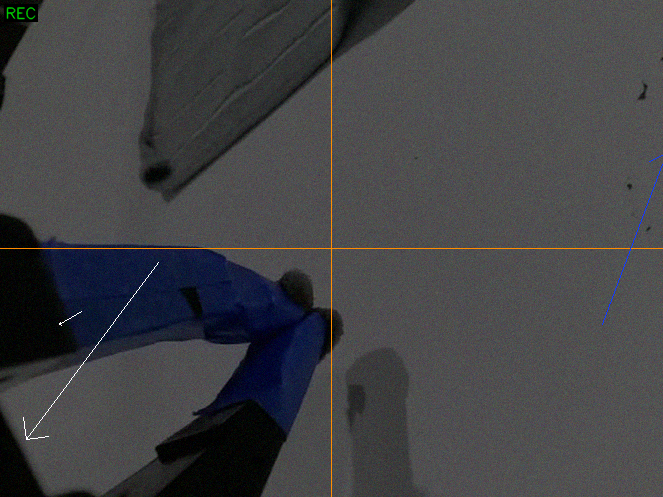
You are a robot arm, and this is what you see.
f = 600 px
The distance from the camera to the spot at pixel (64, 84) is 54 centimeters.
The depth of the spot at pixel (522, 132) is 14 centimeters.
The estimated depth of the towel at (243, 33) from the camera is 27 centimeters.
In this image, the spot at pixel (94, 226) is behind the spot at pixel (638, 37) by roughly 24 centimeters.
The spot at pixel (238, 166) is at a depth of 25 centimeters.
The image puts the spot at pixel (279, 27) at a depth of 24 centimeters.
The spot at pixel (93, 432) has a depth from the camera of 27 centimeters.
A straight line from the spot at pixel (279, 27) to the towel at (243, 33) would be 3 centimeters long.
